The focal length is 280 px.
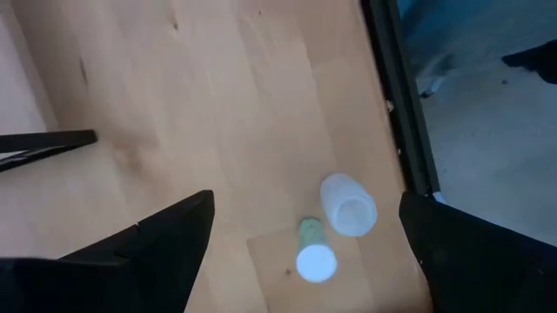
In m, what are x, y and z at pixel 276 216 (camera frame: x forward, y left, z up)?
(0.245, 0.004, -0.049)

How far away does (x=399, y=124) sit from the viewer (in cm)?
23.2

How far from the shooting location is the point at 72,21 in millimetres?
234

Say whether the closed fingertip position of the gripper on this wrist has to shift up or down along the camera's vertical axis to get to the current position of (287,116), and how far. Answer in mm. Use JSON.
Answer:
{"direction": "up", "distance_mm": 55}

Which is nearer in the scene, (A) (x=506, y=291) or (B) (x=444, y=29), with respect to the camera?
(A) (x=506, y=291)

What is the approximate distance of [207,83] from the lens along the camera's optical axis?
235 mm

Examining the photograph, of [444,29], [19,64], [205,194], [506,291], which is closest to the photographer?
[506,291]

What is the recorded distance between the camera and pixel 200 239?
0.309 feet

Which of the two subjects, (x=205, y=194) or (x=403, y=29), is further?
(x=403, y=29)

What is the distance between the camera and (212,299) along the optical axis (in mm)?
257

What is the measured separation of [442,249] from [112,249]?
0.087 meters

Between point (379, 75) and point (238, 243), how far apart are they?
0.188 m

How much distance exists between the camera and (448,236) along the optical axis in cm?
7.9

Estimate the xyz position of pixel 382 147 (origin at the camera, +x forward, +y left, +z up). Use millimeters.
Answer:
(236, -85, 10)

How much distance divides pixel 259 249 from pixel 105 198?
14.5 cm

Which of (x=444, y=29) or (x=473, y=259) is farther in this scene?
(x=444, y=29)

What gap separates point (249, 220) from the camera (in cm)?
24.7

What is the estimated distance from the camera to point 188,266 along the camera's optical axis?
86 millimetres

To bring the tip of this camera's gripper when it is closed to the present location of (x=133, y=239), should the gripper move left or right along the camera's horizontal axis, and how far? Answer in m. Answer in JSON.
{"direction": "left", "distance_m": 0.046}

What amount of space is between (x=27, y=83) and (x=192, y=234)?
204mm

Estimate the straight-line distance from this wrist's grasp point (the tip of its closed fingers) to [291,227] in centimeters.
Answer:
14.2

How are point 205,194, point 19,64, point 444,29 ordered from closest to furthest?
1. point 205,194
2. point 19,64
3. point 444,29

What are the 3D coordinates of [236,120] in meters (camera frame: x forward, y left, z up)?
(0.237, 0.038, 0.033)

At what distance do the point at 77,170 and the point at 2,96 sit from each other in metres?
0.077

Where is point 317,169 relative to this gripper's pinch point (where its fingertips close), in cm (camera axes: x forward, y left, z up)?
(13.0, -2.1, 1.0)

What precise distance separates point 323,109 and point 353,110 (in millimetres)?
25

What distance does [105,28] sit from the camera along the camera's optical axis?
233mm
